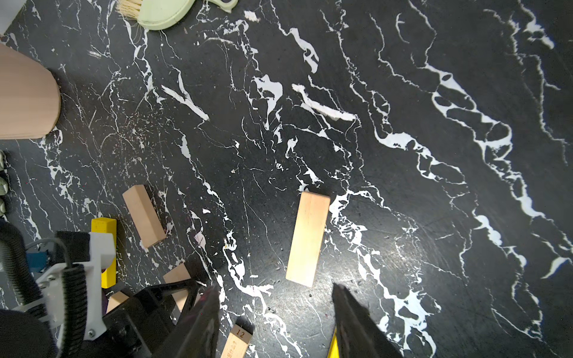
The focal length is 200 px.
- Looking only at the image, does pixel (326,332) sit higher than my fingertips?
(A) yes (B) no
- B
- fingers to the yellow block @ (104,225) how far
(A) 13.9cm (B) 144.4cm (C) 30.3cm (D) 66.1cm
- C
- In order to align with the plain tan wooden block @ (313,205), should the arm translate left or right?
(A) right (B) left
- A
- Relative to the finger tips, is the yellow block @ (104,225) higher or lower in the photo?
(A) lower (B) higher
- B
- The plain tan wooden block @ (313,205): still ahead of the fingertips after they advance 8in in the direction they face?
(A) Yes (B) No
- B
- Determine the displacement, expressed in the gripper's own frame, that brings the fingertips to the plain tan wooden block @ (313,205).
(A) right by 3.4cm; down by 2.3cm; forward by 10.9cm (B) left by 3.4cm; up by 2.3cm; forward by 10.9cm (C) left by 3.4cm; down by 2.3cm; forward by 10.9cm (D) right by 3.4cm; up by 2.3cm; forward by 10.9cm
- A
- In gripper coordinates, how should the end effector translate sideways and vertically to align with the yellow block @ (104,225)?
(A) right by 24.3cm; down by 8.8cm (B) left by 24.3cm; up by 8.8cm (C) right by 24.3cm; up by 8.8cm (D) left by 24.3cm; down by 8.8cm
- D
